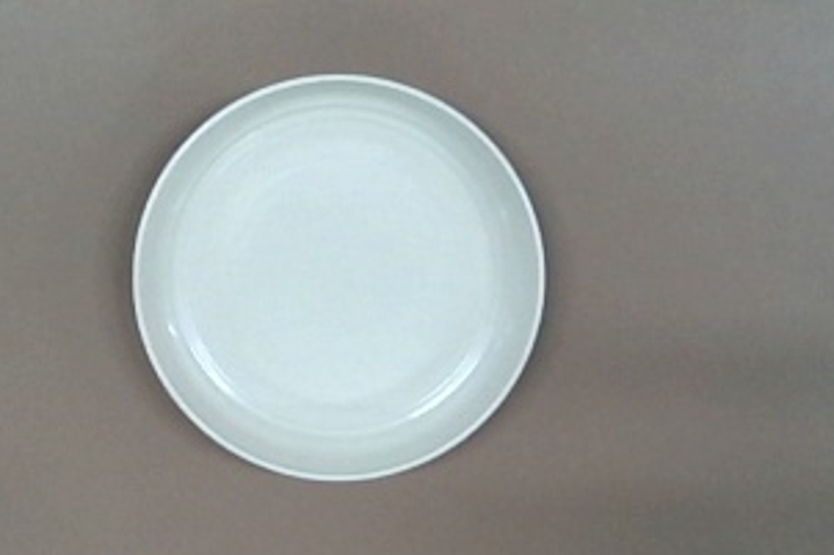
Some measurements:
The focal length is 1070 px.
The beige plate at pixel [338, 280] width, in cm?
19.9 cm

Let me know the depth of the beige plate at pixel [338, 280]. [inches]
21.1 in

